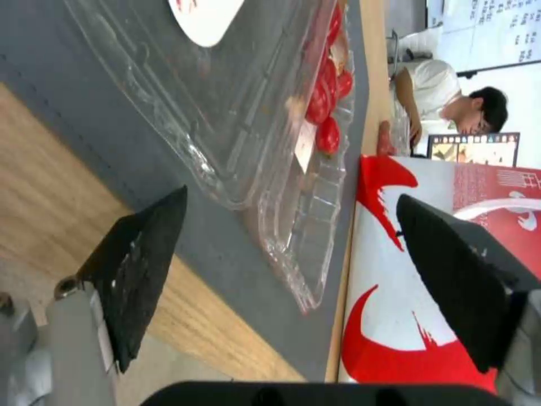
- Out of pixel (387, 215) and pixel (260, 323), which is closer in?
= pixel (260, 323)
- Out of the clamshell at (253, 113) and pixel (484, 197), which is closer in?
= clamshell at (253, 113)
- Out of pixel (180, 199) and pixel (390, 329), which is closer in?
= pixel (180, 199)
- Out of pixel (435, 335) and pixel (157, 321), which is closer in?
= pixel (157, 321)
